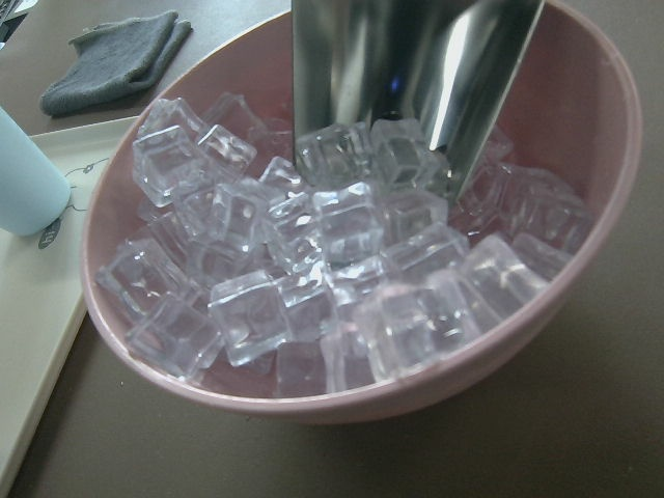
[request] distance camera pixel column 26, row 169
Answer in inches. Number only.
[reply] 13.2
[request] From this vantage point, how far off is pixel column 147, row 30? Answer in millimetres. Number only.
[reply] 475
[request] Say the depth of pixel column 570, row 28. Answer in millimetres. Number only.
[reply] 175
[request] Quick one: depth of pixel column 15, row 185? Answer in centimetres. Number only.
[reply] 33.1
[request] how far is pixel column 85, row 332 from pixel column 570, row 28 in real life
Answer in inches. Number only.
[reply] 11.7
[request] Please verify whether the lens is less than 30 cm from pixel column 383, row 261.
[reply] yep
